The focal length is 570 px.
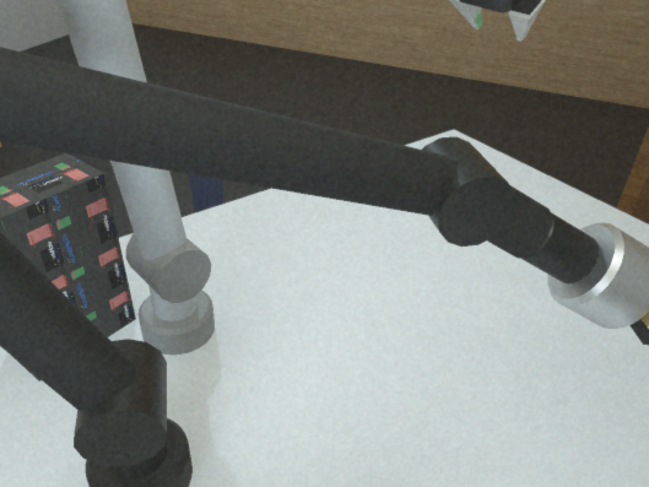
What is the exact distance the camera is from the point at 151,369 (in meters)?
0.40

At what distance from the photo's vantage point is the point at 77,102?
276 millimetres

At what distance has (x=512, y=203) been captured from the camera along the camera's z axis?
0.41m

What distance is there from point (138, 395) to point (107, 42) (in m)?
0.24

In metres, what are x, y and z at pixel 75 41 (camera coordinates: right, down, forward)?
(-0.169, -0.137, 0.384)

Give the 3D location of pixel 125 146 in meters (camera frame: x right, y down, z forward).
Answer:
(-0.103, -0.050, 0.294)

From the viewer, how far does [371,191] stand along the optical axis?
37.4 centimetres

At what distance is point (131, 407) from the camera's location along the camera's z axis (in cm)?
36.2

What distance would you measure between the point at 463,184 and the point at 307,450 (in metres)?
0.26

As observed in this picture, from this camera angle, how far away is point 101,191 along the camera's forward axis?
50.2 centimetres

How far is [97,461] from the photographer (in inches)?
15.01

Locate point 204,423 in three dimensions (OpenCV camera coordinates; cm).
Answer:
(-10.5, 15.8, 49.9)

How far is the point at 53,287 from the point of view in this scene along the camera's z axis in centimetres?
33.6

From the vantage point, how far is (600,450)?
1.620 feet

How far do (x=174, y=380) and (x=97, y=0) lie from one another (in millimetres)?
333

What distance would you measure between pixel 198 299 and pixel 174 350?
0.06m

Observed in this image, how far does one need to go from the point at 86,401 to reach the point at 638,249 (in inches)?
16.21
